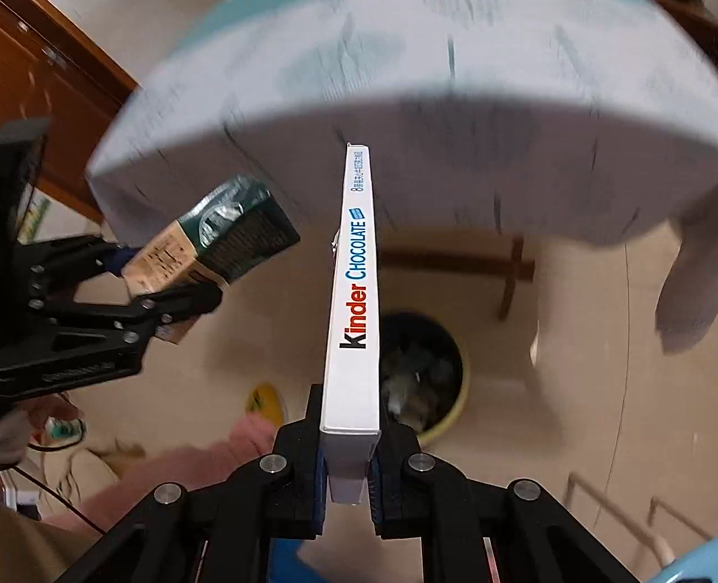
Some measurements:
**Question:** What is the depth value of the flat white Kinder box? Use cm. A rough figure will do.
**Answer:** 9

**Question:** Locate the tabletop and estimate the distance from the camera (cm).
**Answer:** (440, 43), 18 centimeters

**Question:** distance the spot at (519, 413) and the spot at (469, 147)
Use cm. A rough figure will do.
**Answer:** 63

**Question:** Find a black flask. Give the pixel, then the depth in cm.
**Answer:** not in the image

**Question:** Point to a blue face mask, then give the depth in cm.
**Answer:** not in this picture

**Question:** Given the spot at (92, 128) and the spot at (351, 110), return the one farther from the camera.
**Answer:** spot at (92, 128)

